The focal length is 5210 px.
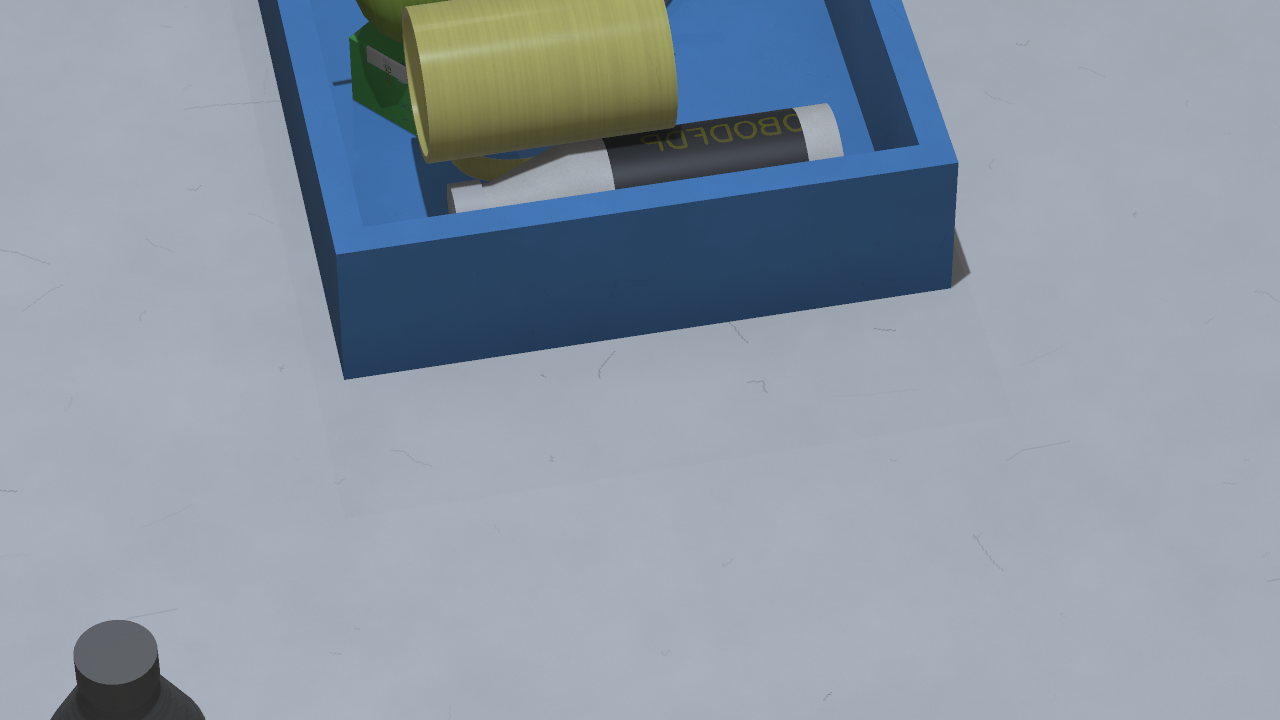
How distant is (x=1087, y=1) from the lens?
2.32 meters

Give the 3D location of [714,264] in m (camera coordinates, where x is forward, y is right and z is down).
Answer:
(2.164, 0.031, -0.040)

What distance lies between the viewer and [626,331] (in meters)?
2.18

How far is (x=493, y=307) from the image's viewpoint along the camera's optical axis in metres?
2.15

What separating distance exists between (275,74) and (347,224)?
7.19 inches

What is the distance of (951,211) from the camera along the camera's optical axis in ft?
7.12

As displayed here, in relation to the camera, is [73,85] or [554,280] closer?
[554,280]

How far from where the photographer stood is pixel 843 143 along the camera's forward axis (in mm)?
2259

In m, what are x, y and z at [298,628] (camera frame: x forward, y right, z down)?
(2.077, -0.136, 0.107)

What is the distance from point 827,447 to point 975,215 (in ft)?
0.49

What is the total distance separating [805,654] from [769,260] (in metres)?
0.19

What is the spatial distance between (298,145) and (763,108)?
0.21 metres

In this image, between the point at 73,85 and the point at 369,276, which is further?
the point at 73,85

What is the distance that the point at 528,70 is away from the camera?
84.67 inches

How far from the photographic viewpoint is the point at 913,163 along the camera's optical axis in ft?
7.05

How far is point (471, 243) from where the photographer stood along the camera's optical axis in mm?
2125

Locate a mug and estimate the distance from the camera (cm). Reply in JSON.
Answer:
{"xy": [534, 76], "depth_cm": 215.1}
